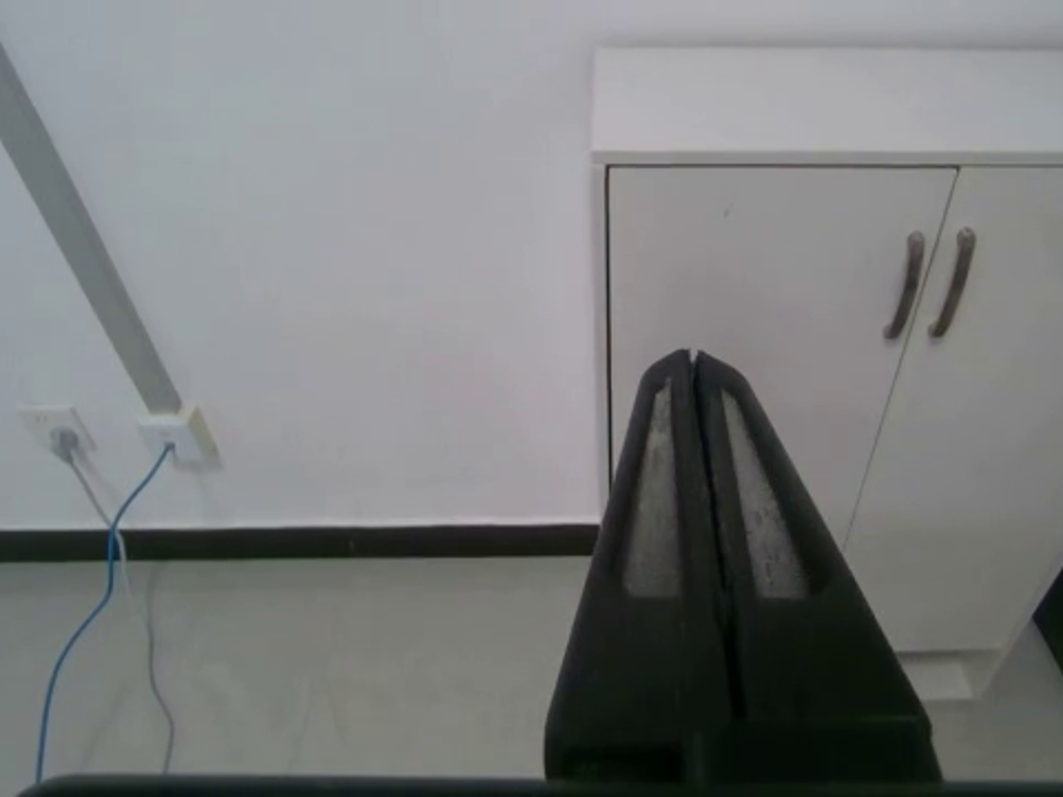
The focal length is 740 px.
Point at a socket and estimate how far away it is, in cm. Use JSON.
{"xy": [180, 430], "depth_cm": 96.8}
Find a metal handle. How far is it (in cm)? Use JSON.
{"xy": [968, 233], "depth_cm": 53.8}
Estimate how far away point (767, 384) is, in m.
0.62
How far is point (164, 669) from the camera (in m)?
1.04
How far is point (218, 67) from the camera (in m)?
0.70
